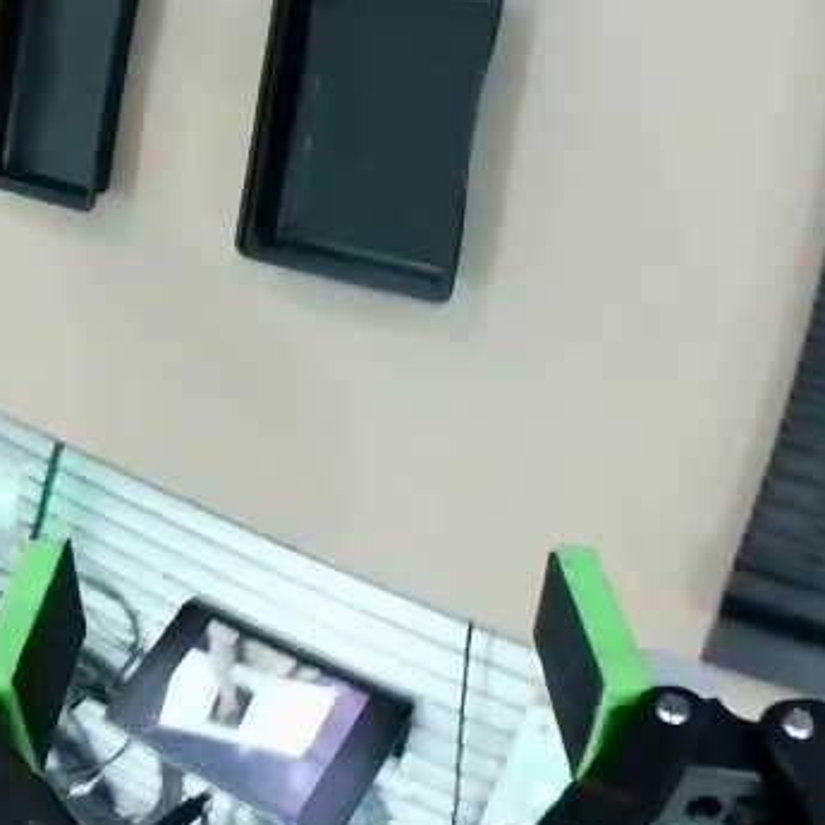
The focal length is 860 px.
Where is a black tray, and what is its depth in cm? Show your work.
Position in the image: (379, 51)
Endpoints: (260, 98), (473, 133)
Size in the image = √((473 − 260)² + (133 − 98)²) = 216 px
True size ≈ 12.7 cm
Depth = focal length × true size ÷ size in the image = 860 × 12.7 ÷ 216 = 50.6 cm
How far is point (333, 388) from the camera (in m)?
0.534
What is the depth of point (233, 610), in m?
0.780
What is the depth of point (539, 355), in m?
0.465
